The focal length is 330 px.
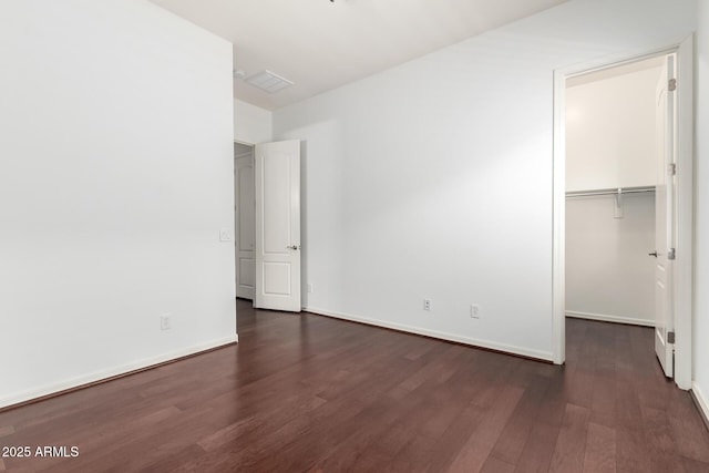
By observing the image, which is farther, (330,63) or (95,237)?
(330,63)

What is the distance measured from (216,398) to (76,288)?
1312mm

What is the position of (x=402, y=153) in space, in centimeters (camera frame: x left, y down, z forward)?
(-55, -95, 380)

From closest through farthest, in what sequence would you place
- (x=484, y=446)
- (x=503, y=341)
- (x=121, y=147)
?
(x=484, y=446), (x=121, y=147), (x=503, y=341)

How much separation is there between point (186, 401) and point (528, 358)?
277 cm

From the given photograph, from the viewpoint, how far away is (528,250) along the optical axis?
2979 mm

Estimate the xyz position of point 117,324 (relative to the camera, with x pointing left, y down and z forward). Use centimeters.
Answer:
(188, 69, 263)

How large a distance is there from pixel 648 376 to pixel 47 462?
3857mm

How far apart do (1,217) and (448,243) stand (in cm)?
351

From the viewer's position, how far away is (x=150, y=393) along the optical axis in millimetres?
2344

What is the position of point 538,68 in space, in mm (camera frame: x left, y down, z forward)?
(-1614, -1473, 2906)

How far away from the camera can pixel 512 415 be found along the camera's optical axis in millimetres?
2014

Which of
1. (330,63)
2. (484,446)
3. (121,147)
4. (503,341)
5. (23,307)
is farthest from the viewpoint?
(330,63)

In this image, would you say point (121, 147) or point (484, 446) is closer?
point (484, 446)

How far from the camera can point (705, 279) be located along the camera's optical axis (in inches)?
81.1

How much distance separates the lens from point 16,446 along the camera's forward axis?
1755 mm

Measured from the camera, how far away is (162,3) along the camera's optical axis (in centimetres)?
281

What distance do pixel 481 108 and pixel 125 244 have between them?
134 inches

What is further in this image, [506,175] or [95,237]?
[506,175]

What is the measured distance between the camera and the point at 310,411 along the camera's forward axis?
6.83 ft

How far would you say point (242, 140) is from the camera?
4.88 metres

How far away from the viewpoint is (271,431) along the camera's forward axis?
187 centimetres

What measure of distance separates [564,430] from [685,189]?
5.98 feet
